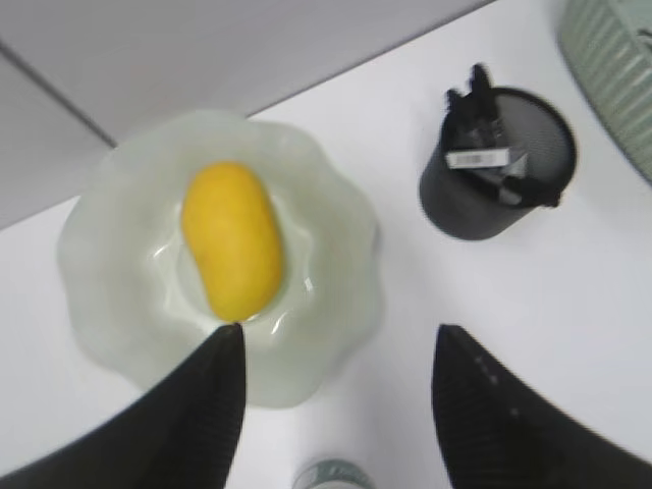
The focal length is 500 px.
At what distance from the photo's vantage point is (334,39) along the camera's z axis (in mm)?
382

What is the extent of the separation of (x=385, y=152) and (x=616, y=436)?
10.48 inches

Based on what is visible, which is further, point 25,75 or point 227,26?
point 227,26

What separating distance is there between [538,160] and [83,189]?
1.090 ft

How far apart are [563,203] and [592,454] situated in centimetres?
36.5

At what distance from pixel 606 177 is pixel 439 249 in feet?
0.48

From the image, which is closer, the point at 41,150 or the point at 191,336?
the point at 41,150

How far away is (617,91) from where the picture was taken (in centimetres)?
37.3

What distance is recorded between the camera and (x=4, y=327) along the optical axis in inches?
14.86

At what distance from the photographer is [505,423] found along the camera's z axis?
77 mm

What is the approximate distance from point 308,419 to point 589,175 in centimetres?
28.8

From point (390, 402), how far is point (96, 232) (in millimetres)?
239

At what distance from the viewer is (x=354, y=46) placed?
40.5 cm

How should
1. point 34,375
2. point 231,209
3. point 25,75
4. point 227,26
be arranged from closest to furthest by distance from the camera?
point 25,75 → point 227,26 → point 231,209 → point 34,375

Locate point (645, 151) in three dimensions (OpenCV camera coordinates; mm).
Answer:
(238, -56, 377)

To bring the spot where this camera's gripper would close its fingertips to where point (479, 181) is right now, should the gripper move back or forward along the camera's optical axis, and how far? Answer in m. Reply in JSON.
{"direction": "forward", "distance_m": 0.185}

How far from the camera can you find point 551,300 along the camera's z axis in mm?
379

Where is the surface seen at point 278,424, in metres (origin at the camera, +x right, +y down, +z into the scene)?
(-0.034, 0.141, 0.360)

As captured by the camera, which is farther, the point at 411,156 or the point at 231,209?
the point at 411,156

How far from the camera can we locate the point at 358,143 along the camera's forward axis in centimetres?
41.1

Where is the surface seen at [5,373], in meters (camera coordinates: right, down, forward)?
(-0.234, 0.107, 0.369)

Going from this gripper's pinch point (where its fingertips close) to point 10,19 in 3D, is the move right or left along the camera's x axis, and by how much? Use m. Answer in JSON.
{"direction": "left", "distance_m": 0.149}

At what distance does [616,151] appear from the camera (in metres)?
0.41

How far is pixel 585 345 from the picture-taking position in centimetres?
37.1

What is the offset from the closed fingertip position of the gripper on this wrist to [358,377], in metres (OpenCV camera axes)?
(0.021, 0.075, 0.247)

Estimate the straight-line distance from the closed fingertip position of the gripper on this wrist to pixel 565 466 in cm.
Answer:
6.2

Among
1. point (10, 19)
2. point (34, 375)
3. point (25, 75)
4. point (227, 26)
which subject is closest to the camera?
point (10, 19)
